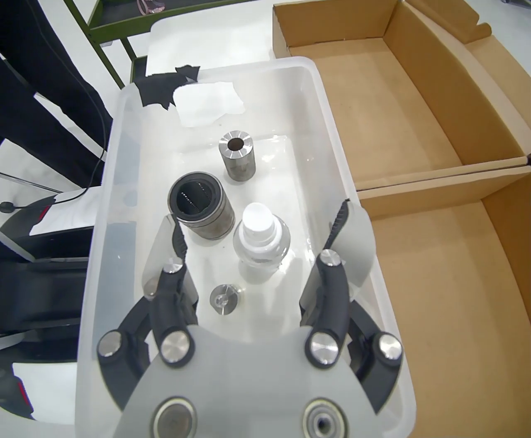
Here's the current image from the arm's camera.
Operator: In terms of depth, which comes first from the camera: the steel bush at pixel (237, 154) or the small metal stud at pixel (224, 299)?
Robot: small metal stud
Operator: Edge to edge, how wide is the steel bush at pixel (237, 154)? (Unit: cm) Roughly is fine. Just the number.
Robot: 3
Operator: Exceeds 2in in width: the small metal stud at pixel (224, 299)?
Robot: No.
